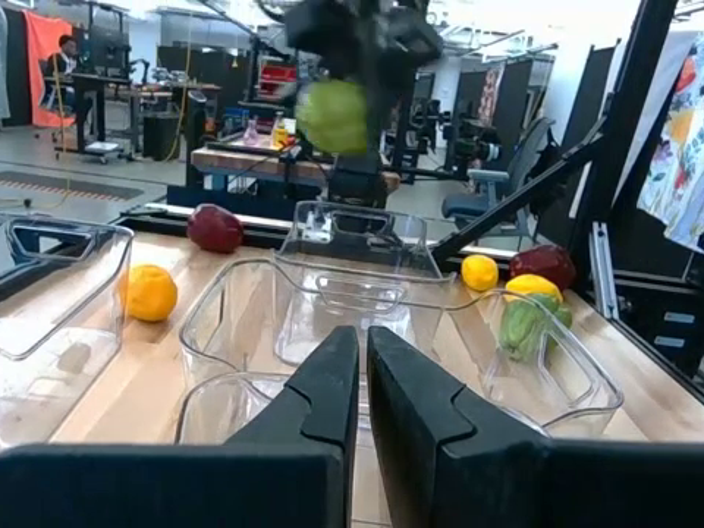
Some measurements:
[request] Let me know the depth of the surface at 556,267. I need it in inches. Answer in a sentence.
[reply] That's 27.6in.
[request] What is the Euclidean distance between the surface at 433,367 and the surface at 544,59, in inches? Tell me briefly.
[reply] Approximately 203.1in.
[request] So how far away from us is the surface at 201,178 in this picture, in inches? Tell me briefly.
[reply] 72.1in or so.
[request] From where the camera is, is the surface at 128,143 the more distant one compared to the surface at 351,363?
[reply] yes
